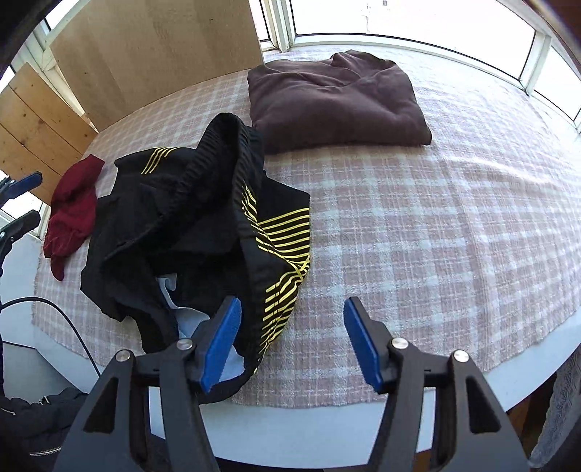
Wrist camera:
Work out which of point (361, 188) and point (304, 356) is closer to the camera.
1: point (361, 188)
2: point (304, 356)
2
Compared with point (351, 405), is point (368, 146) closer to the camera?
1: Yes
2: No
2
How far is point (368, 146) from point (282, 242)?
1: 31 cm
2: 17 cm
2
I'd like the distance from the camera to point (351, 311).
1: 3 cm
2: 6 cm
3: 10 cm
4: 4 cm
3
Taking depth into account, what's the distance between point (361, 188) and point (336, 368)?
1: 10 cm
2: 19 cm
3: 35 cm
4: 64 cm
2
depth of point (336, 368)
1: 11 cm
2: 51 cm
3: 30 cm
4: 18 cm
4
